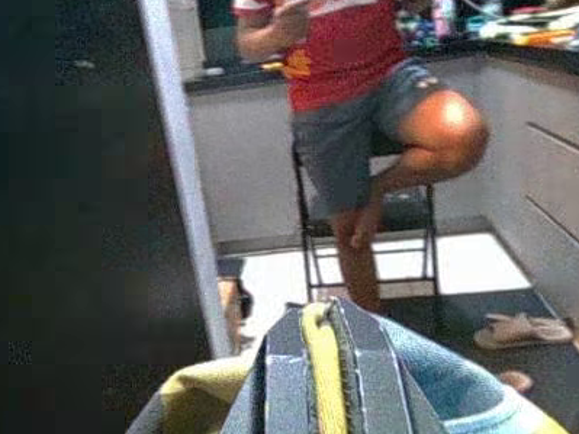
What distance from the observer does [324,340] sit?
9.5cm

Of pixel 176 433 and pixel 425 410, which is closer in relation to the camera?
pixel 425 410

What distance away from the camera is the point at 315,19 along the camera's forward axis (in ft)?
4.805

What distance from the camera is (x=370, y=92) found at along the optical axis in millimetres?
1476

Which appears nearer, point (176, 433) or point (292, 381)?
point (292, 381)

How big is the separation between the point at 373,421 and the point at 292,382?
0.045ft

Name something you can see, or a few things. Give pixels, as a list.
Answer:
- person [357, 74]

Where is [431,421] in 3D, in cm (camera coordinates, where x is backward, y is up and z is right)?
(-8.0, -2.7, 1.9)

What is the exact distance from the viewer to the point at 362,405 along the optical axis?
0.255 ft

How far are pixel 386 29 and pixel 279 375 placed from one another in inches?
59.38

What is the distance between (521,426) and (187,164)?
4.088 ft

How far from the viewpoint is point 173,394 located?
117 millimetres

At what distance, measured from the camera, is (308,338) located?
0.312ft

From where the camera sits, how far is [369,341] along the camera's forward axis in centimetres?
9.1

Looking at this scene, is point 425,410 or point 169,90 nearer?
point 425,410

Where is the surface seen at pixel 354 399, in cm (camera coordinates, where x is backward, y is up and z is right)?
(-8.0, -2.5, 0.9)

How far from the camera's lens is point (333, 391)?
8.2cm
